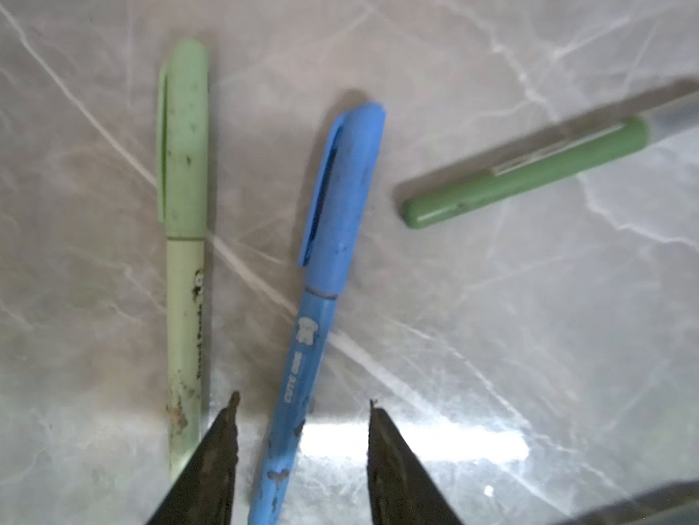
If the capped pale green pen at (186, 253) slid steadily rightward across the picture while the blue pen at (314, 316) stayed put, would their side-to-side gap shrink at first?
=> yes
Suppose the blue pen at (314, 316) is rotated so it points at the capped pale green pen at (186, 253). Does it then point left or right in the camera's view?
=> left
